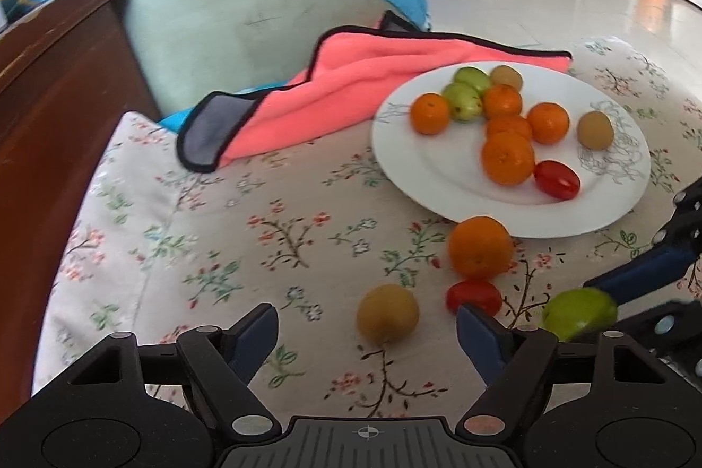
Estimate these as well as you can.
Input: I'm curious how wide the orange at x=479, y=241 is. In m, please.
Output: approx. 0.03 m
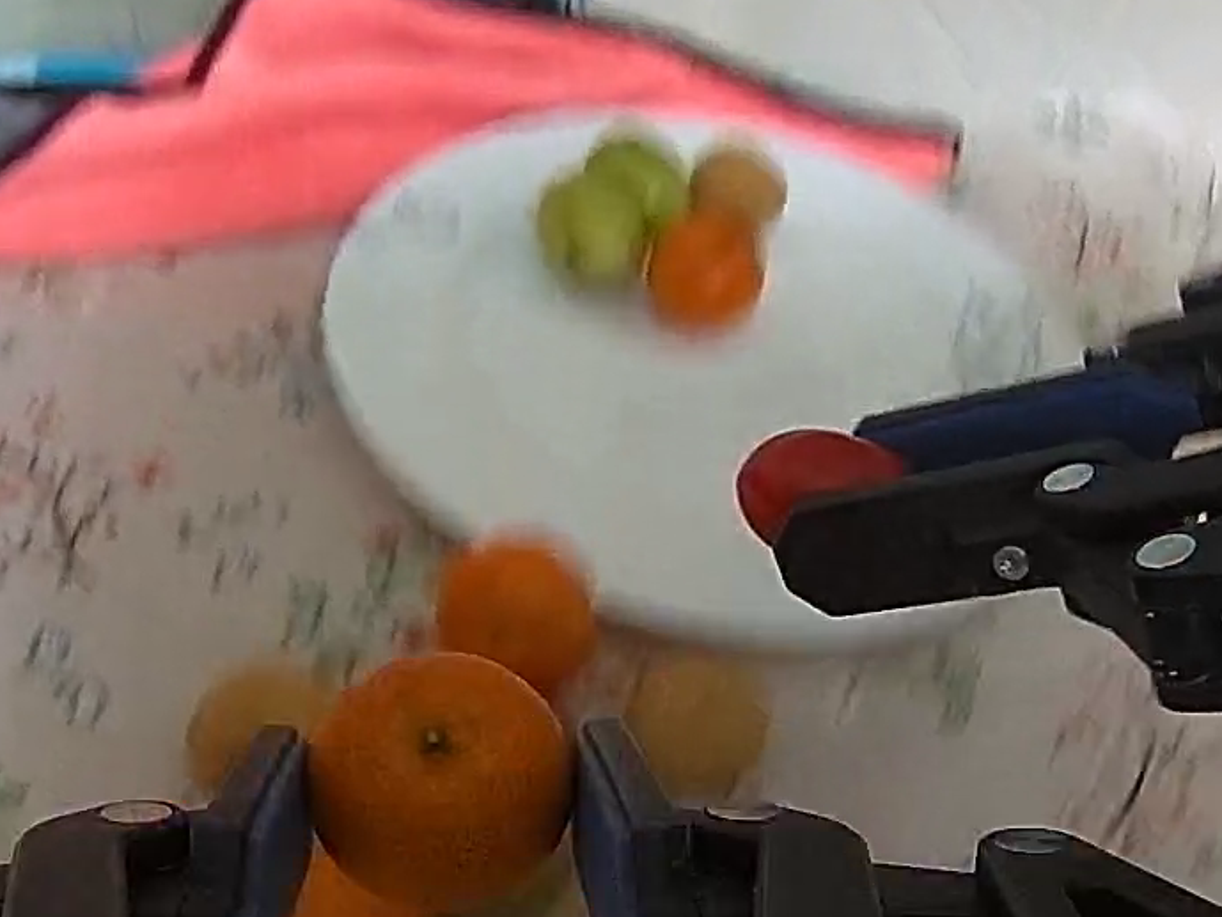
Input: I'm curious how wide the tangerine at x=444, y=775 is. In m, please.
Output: approx. 0.03 m
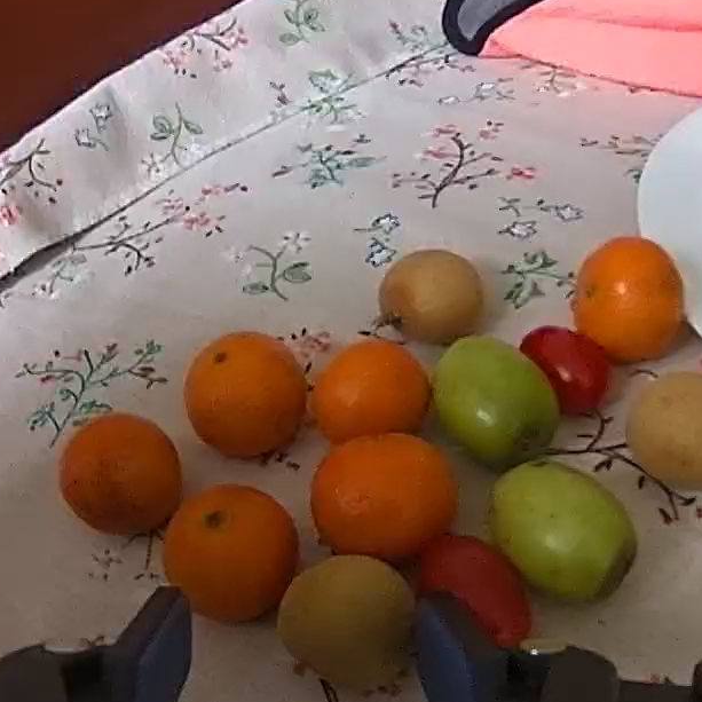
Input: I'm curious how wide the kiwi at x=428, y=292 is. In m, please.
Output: approx. 0.03 m
